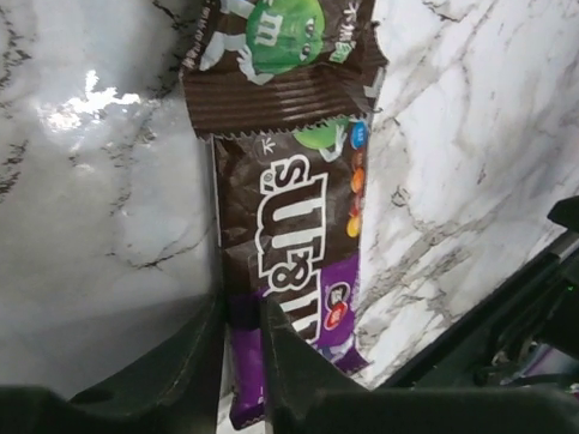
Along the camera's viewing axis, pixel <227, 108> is 103 mm out.
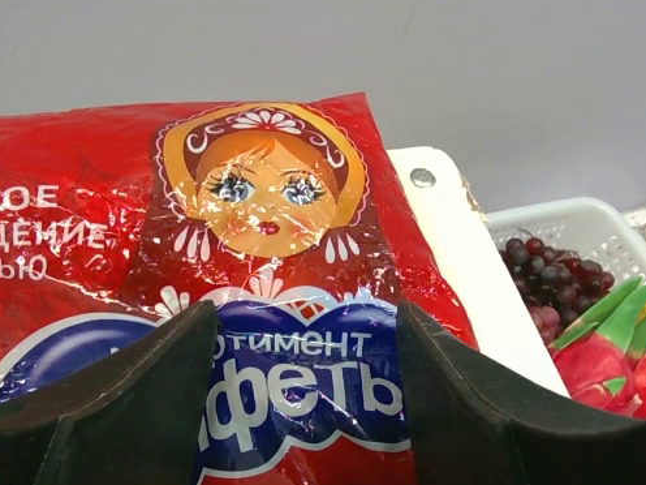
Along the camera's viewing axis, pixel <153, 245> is 152 mm out.
